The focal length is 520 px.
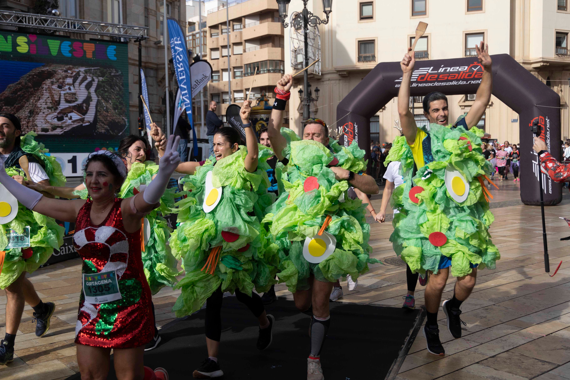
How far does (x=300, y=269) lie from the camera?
3.43 meters

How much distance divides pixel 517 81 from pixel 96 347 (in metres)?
12.4

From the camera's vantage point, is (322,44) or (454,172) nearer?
(454,172)

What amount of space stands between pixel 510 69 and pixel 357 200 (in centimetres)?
1062

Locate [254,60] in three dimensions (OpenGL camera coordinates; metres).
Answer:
(-2.83, 11.87, -47.28)

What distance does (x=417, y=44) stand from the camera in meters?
31.7

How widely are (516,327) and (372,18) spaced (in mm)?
30628

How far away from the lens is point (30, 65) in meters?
15.4

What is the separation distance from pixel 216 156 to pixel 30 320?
2.53 meters

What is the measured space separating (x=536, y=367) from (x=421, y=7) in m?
31.6

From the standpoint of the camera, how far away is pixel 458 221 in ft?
12.1

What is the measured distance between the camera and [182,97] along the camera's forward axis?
493 inches

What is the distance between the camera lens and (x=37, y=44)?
604 inches

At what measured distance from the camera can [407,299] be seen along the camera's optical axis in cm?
495

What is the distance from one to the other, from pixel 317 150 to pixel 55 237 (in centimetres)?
223

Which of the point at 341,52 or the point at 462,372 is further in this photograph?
the point at 341,52

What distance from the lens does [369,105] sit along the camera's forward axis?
13867mm

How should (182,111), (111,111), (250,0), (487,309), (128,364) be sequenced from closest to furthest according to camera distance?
(128,364) < (487,309) < (182,111) < (111,111) < (250,0)

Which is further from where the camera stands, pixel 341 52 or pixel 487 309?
pixel 341 52

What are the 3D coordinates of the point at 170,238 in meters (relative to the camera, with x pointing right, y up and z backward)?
(-0.85, -0.36, -3.85)

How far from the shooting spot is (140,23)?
33000 mm

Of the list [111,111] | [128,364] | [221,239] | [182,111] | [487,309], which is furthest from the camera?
[111,111]

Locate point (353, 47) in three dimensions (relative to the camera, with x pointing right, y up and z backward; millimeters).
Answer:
(4309, 8994, -32594)
